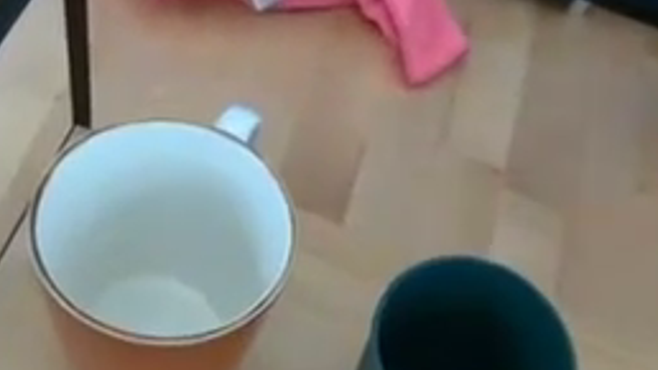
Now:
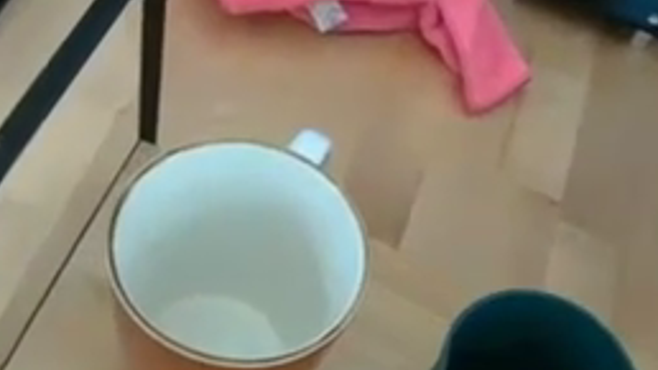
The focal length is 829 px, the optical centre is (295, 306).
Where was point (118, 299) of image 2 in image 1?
[43, 284]
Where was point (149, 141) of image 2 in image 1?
[83, 127]
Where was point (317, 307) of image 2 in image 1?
[249, 281]
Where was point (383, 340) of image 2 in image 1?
[328, 315]
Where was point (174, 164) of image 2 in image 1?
[96, 145]
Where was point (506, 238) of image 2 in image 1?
[450, 209]
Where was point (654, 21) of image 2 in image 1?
out of view
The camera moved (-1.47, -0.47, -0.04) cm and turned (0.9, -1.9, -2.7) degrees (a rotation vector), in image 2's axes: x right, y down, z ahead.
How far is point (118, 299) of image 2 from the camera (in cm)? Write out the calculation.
Same point in image 1: (43, 284)
Lens distortion: small
With the camera's turn undone = (43, 284) rotated by (-0.9, 1.9, 2.7) degrees = (74, 286)
Disparity in x = 74 - 118 = -44 px
Pixels from centre = 74 - 295 = -221 px
Depth = (focal length * move right - pixels from centre * move ahead) / disparity = (829 * (-1.47) - (-221) * (-0.04)) / (-44) = (-1218.63 - 8.84) / (-44) = -1227.47 / (-44) = 27.9 cm
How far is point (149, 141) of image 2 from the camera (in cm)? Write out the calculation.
Same point in image 1: (83, 127)
Lens distortion: small
With the camera's turn undone = (83, 127) rotated by (-0.9, 1.9, 2.7) degrees = (121, 133)
Disparity in x = 121 - 149 = -28 px
Pixels from centre = 121 - 295 = -174 px
Depth = (focal length * move right - pixels from centre * move ahead) / disparity = (829 * (-1.47) - (-174) * (-0.04)) / (-28) = (-1218.63 - 6.96) / (-28) = -1225.59 / (-28) = 43.8 cm
